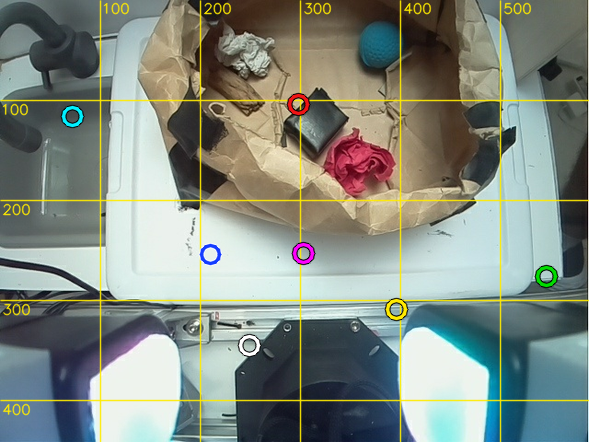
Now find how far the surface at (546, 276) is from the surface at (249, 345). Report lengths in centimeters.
30.5
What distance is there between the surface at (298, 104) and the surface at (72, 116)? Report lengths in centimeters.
26.5
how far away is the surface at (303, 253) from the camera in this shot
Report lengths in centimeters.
29.3
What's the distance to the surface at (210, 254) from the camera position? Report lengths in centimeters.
29.7
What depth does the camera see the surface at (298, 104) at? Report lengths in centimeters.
29.5
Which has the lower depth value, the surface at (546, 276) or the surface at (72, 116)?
surface at (546, 276)
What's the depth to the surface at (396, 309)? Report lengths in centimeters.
28.7
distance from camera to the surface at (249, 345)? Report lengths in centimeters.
29.2
